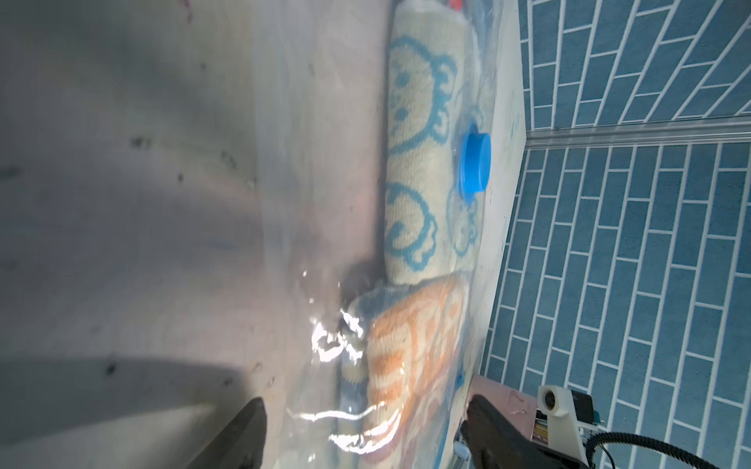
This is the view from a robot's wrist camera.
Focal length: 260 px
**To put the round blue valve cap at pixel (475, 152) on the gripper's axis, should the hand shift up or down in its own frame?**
up

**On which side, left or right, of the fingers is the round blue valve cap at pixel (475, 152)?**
right

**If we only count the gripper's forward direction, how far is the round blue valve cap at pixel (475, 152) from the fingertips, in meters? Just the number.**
0.112

